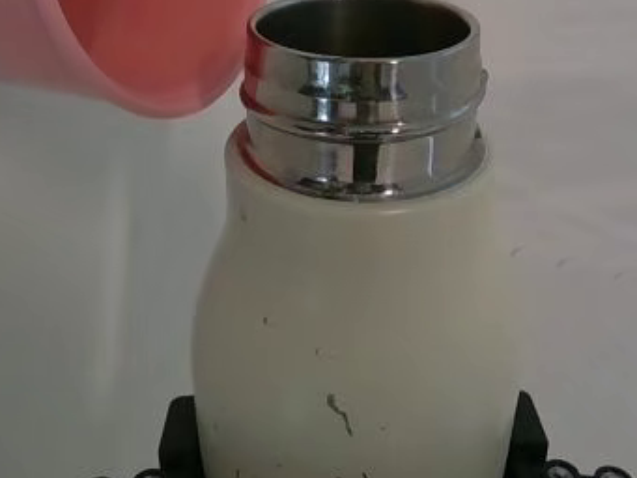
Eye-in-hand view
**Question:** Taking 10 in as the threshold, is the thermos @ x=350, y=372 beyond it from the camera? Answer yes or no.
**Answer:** no

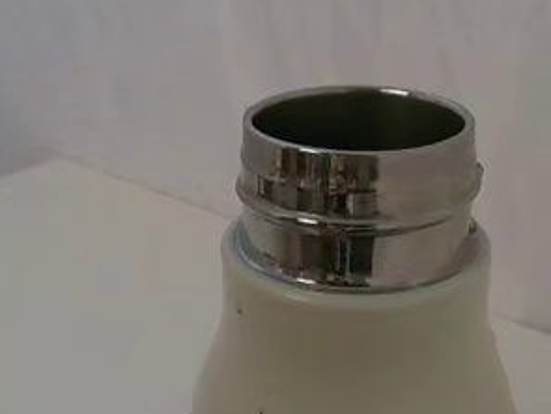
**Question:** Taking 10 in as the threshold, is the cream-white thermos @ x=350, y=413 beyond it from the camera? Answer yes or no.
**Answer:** no

